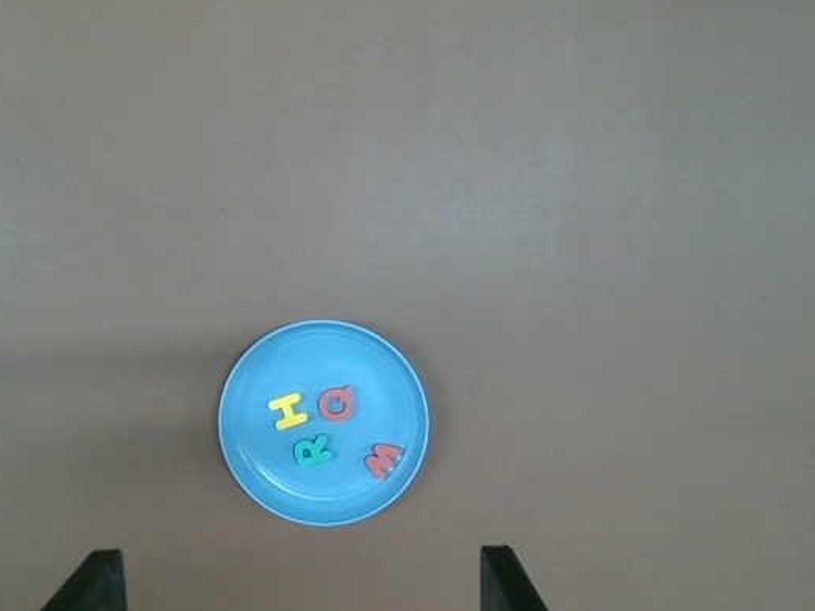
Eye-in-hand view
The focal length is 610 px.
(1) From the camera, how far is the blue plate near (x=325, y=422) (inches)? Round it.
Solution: 23 inches.
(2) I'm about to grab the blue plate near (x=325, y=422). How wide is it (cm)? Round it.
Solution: 20 centimetres.
